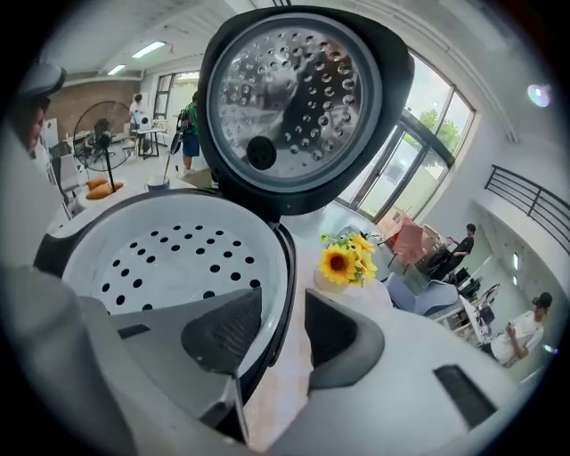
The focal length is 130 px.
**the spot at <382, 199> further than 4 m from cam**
No.

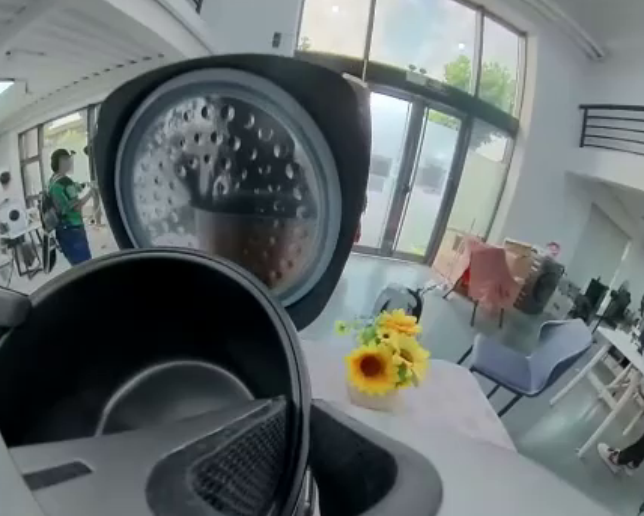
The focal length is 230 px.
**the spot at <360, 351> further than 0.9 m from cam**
No.

